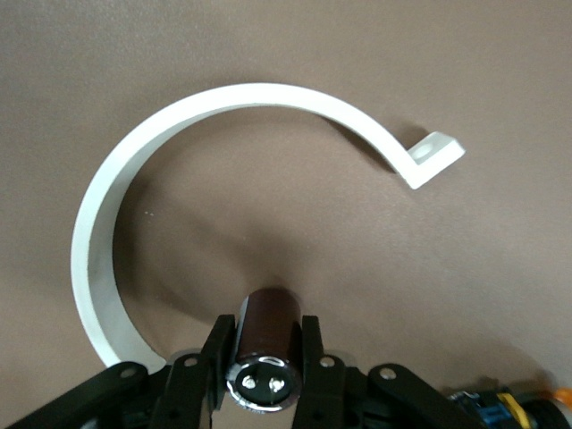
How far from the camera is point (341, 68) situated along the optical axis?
0.485 feet

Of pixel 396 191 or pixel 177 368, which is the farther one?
pixel 396 191

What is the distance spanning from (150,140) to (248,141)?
41 mm

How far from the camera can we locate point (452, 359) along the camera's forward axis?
7.40 inches

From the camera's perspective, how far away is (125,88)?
0.474 ft

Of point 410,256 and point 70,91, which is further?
point 410,256

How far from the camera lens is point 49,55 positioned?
0.14 m

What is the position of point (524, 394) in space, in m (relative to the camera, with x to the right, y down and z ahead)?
(0.133, 0.100, 0.195)

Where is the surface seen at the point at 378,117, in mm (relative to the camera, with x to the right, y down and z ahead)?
(40, -45, 154)

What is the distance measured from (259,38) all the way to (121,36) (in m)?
0.06

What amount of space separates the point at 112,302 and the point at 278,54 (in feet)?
0.44

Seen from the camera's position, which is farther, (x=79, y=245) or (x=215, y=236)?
(x=215, y=236)

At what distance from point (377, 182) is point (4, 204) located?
168 mm

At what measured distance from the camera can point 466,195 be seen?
0.543ft

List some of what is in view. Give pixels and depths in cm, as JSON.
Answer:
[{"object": "white clip", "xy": [96, 224], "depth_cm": 13.8}, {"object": "capacitor", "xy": [267, 345], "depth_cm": 12.9}]

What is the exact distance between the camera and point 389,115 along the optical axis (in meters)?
0.15

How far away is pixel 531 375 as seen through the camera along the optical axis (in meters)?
0.19

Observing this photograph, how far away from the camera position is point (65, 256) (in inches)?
6.33
